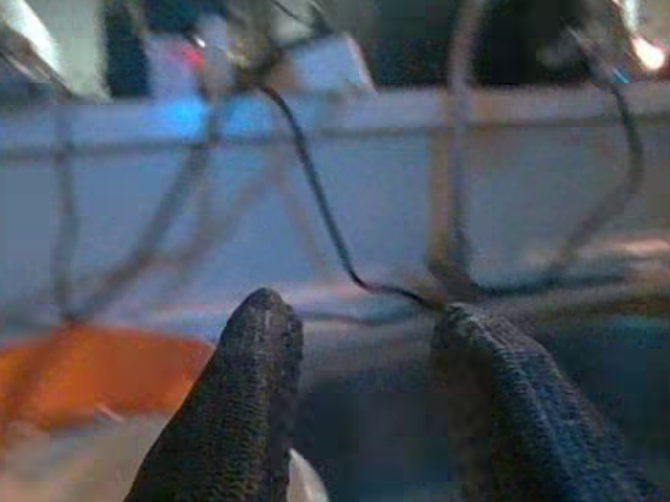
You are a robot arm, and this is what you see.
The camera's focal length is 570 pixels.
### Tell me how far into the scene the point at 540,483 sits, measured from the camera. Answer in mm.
62 millimeters

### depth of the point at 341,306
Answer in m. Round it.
0.59 meters

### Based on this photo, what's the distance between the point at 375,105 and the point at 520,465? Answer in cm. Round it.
51 centimeters

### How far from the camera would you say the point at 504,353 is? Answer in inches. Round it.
3 inches

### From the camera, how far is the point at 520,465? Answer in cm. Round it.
7 centimeters

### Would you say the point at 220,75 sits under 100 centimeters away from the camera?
yes

